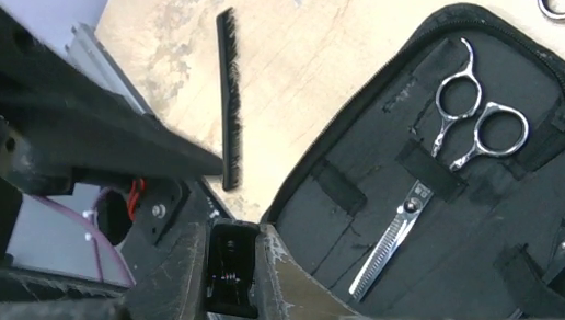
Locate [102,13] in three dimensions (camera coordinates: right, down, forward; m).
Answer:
(-0.263, -0.213, 0.669)

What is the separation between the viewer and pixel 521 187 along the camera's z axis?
251 millimetres

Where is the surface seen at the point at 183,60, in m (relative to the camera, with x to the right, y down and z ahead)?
(-0.103, -0.103, 0.484)

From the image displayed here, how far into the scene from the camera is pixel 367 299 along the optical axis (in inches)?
11.83

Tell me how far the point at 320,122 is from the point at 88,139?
219 millimetres

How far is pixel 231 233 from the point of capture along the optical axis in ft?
0.430

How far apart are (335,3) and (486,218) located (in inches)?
7.56

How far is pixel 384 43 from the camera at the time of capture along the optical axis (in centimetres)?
32.7

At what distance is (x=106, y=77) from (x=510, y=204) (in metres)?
0.481

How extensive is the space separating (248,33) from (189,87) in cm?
8.7

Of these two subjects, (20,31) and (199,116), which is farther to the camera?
(199,116)

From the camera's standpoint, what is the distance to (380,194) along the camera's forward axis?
0.303 metres

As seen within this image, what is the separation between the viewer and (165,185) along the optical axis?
0.456m

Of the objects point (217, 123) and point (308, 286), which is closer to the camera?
point (308, 286)

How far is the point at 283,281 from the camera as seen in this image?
0.094 meters

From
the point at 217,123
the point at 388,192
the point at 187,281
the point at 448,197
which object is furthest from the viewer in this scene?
the point at 217,123

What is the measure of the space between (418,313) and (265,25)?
0.852 ft

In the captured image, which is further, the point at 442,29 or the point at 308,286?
the point at 442,29

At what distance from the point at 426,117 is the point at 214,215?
20.4 cm

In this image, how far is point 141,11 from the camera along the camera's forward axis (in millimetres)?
562

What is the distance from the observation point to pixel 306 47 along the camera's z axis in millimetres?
374

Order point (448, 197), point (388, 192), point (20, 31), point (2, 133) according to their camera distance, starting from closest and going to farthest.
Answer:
point (20, 31), point (2, 133), point (448, 197), point (388, 192)

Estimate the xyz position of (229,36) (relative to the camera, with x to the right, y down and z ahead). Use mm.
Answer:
(-50, -114, 438)
